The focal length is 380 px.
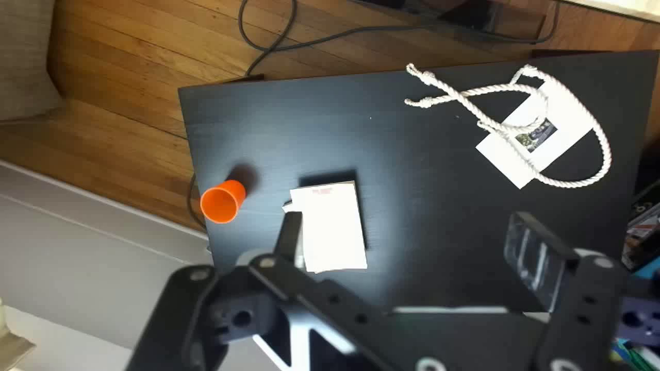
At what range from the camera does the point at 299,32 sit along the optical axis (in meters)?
1.15

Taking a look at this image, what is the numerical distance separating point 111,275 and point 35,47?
797mm

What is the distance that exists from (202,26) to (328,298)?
4.345 feet

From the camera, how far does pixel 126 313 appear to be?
3.404 feet

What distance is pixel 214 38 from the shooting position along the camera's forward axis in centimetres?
123.1

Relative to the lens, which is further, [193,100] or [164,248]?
[164,248]

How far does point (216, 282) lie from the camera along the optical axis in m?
0.11

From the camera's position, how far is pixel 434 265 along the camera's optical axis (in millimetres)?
845

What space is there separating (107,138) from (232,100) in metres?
0.92

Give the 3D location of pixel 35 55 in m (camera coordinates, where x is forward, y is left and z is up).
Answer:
(1.257, 0.985, 0.437)

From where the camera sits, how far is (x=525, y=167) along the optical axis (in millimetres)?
751

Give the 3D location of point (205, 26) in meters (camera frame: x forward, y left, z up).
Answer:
(1.218, 0.408, 0.520)

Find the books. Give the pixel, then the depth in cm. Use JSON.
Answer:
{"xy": [332, 229], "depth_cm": 82.8}

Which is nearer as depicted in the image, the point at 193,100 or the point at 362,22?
the point at 193,100

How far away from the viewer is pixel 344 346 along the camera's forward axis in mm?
79

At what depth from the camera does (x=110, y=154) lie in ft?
4.75

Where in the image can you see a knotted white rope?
[604, 149]

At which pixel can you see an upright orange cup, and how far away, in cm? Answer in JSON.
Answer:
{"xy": [221, 202], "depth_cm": 81.9}

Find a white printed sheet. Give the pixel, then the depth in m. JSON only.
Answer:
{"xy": [564, 111], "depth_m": 0.706}

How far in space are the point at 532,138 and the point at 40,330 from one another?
1.26 m

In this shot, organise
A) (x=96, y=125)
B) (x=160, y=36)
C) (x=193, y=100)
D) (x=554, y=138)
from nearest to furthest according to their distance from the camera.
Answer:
(x=554, y=138) → (x=193, y=100) → (x=160, y=36) → (x=96, y=125)
